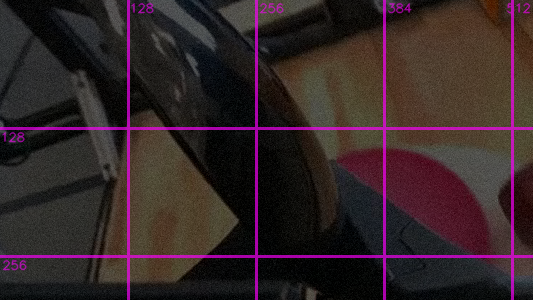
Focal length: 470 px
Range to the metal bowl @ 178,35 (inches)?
Approximately 3.0in.
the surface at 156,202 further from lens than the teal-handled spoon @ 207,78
yes
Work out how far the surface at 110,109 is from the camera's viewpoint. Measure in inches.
Looks like 26.8in.
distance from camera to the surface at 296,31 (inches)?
That's 26.0in.
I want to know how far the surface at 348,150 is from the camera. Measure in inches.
It's roughly 20.5in from the lens.
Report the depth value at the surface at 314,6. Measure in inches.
I'd estimate 26.2in.
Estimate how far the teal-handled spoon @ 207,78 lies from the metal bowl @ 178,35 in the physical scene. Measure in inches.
The distance is about 0.3in.
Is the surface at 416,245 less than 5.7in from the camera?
yes
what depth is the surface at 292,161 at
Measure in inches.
Looks like 3.1in.
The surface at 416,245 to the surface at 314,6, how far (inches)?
It's about 25.0in.
